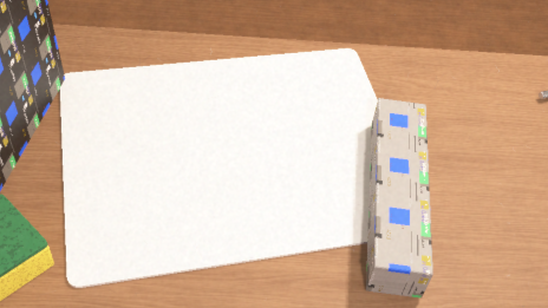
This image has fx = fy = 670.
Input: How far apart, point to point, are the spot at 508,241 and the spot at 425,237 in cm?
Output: 10.5 centimeters
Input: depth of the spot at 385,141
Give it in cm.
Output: 61.7 centimeters
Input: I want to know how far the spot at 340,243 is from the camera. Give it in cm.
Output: 58.7 centimeters
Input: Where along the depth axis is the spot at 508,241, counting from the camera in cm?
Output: 60.5 centimeters
